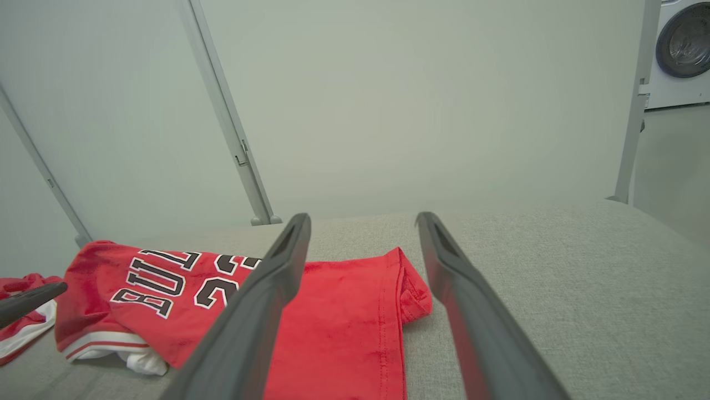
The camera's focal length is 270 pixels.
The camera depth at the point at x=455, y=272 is 7.9 cm.
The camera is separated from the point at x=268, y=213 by 86.3 cm.
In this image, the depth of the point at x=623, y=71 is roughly 48.7 cm.
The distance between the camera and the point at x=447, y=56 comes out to 56.5 cm.
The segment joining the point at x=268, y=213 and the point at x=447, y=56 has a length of 65.0 cm.
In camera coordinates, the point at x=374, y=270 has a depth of 30.3 cm.
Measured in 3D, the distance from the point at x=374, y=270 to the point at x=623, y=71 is 60.0 cm.
